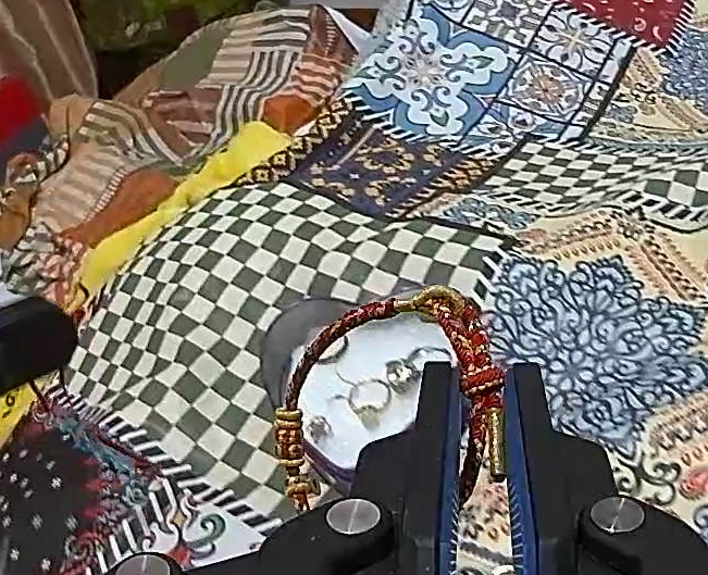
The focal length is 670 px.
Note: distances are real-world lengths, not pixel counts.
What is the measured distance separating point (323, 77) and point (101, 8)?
946 mm

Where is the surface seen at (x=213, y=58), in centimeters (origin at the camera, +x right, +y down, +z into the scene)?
(-25.9, -39.8, 113.1)

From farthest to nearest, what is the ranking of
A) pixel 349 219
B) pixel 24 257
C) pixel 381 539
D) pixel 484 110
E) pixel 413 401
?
1. pixel 24 257
2. pixel 484 110
3. pixel 349 219
4. pixel 413 401
5. pixel 381 539

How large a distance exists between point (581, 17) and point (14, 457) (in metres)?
0.578

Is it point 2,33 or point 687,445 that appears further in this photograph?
point 2,33

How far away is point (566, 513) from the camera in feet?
0.267

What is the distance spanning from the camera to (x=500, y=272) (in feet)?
1.109

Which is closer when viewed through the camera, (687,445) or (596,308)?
(687,445)

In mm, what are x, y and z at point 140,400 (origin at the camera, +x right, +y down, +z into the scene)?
(-114, 61, 344)

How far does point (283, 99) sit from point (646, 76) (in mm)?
603

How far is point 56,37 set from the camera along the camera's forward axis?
1.673 metres

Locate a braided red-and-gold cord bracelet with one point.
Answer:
(382, 361)

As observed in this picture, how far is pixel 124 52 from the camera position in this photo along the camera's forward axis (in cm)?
170.3

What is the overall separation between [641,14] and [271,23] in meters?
0.713

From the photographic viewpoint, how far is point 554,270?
329 millimetres

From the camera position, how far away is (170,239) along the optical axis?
16.99 inches

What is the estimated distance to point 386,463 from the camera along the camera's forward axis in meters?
0.095

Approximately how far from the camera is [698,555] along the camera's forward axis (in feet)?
0.223
